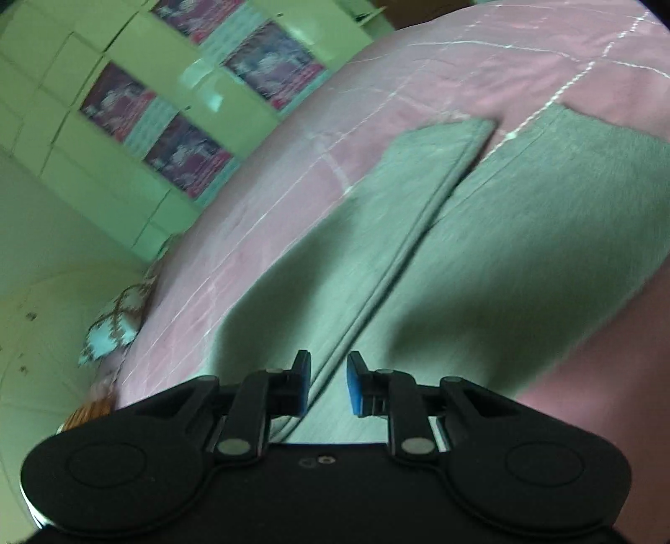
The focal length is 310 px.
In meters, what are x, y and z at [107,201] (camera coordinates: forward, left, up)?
(1.560, 1.402, 0.529)

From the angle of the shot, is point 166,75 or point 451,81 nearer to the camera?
point 451,81

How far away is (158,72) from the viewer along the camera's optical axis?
1.220 m

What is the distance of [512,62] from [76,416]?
1.229 m

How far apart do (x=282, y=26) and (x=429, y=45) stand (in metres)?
1.267

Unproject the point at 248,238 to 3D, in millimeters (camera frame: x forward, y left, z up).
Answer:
(533, 143, 82)

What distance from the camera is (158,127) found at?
1.412 metres

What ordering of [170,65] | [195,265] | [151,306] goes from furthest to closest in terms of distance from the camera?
[170,65] > [151,306] > [195,265]

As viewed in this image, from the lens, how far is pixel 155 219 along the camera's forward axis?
5.657 feet

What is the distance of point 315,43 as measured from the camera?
52.41 inches

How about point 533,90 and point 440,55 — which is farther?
point 440,55

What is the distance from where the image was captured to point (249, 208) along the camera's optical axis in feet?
2.140

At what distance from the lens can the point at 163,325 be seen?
2.249ft

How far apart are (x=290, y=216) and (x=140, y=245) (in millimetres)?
1807

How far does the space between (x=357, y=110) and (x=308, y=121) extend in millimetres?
273

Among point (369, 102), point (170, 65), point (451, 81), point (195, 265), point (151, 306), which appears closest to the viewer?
point (451, 81)

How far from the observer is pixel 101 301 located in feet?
4.380

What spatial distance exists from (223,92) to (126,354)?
1.380 meters

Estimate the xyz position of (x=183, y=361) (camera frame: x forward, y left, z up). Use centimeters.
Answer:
(47.2, 24.5, -12.6)

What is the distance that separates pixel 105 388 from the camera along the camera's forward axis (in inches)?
31.03

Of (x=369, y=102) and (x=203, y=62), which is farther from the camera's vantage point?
(x=203, y=62)

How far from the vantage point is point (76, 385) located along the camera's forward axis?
0.956m

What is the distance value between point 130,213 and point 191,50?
1.056 meters
